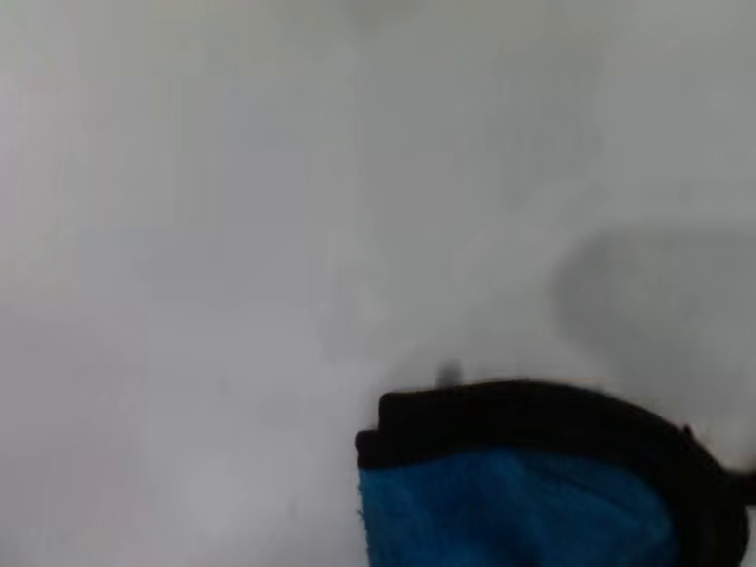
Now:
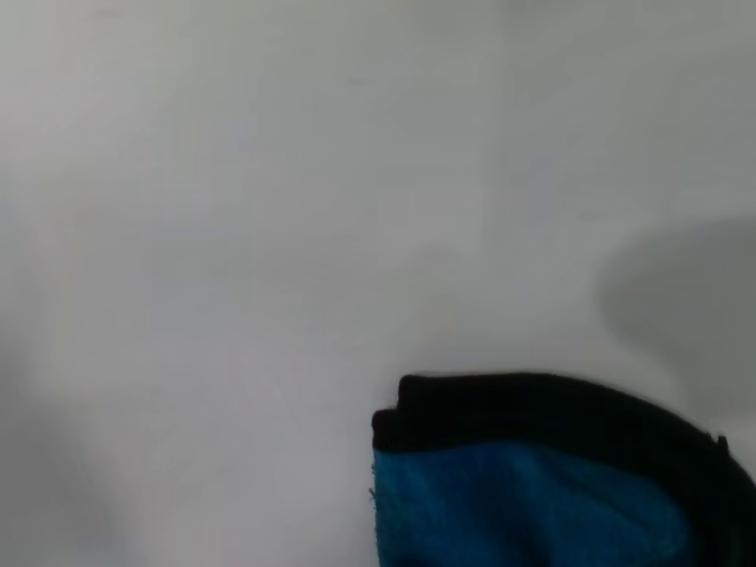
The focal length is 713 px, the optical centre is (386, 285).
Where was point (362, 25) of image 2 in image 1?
[230, 72]
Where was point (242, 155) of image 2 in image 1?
[130, 208]
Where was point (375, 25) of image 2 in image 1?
[242, 71]
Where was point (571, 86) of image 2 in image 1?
[433, 109]
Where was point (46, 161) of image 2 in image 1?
out of view
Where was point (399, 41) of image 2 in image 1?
[268, 84]
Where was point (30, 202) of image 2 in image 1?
out of view
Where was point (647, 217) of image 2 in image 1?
[521, 222]
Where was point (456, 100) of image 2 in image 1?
[329, 133]
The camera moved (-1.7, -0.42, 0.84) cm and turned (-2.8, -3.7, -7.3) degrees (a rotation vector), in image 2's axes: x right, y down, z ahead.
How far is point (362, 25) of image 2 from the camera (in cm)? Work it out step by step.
In image 1: (230, 72)
Lens distortion: small
Without the rotation = (230, 72) rotated by (2.8, 3.7, 7.3) degrees = (306, 21)
Shift in x = 306 - 362 = -56 px
Pixels from centre = 306 - 386 = -80 px
Depth = (focal length * move right - pixels from centre * move ahead) / shift = (713 * (-1.7) - (-80) * 0.84) / (-56) = (-1212.1 - (-67.2)) / (-56) = -1144.9 / (-56) = 20.4 cm
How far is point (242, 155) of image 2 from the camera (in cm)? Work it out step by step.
In image 1: (130, 208)
Lens distortion: small
Without the rotation = (130, 208) rotated by (2.8, 3.7, 7.3) degrees = (193, 146)
Shift in x = 193 - 242 = -49 px
Pixels from centre = 193 - 386 = -193 px
Depth = (focal length * move right - pixels from centre * move ahead) / shift = (713 * (-1.7) - (-193) * 0.84) / (-49) = (-1212.1 - (-162.12)) / (-49) = -1049.98 / (-49) = 21.4 cm
